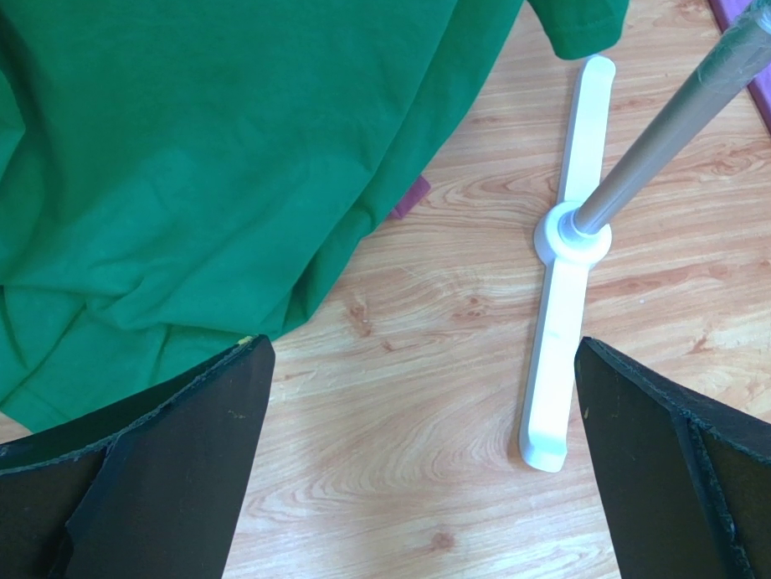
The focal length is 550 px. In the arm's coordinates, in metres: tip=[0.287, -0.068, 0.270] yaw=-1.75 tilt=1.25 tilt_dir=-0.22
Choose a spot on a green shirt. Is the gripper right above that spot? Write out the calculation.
Green shirt: pixel (172, 139)
Where the gripper would land: (378, 438)
Gap right in the image ~ -0.128 m
Gap up in the image ~ 0.147 m
Image right, in the arm's axes = (cos(yaw), sin(yaw)) = (cos(-1.75), sin(-1.75)) = (-0.178, -0.984)
Image up, in the arm's axes = (-sin(yaw), cos(yaw)) = (0.984, -0.178)
Move = gap right * image right + gap up * image up = -0.128 * (-0.178, -0.984) + 0.147 * (0.984, -0.178) = (0.167, 0.100) m
New position = tip + move = (0.287, -0.068) + (0.167, 0.100) = (0.454, 0.032) m
Distance to move = sqrt(0.167**2 + 0.100**2) = 0.195 m
Lined up (within 0.02 m)? 0.195 >= 0.02, so no
